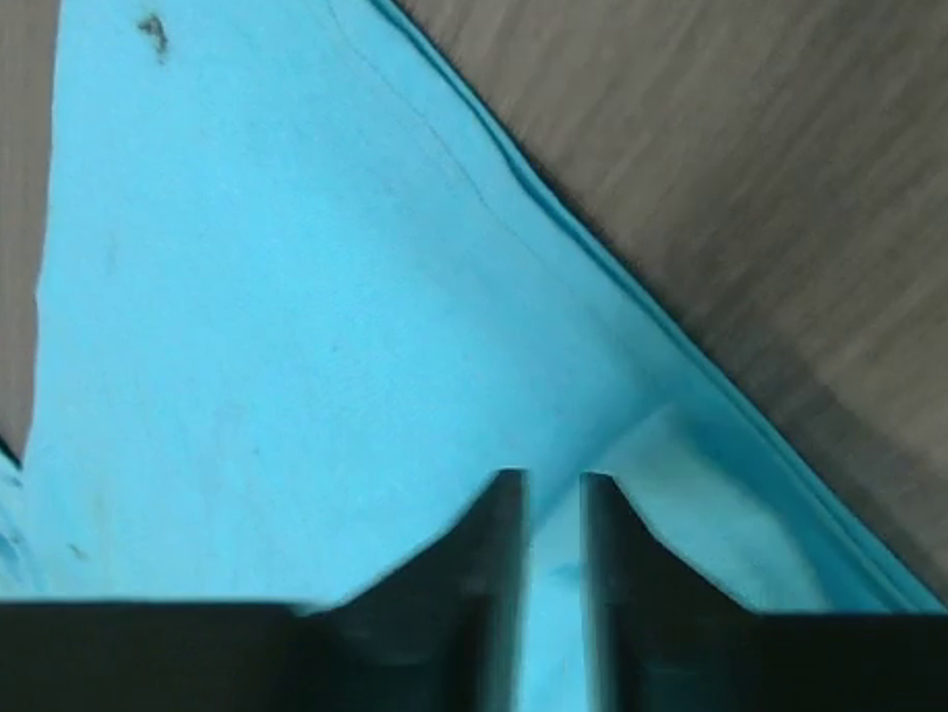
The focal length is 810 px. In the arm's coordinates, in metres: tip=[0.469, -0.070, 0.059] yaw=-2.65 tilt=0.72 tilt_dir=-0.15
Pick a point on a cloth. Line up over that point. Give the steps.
Cloth: pixel (326, 309)
Going straight down, the gripper lands at: (656, 408)
Offset right in the picture ≈ -0.105 m
Offset up in the picture ≈ 0.001 m
Picture right, in the arm's axes = (cos(yaw), sin(yaw)) = (cos(-2.65), sin(-2.65)) = (-0.882, -0.472)
Picture up, in the arm's axes = (-sin(yaw), cos(yaw)) = (0.472, -0.882)
Move = offset right × picture right + offset up × picture up = -0.105 × (-0.882, -0.472) + 0.001 × (0.472, -0.882) = (0.093, 0.049) m
Target = tip + move = (0.469, -0.070) + (0.093, 0.049) = (0.562, -0.021) m
Distance to move = √(0.093² + 0.049²) = 0.105 m
Already lined up (within 0.02 m)? 0.105 ≥ 0.02, so no
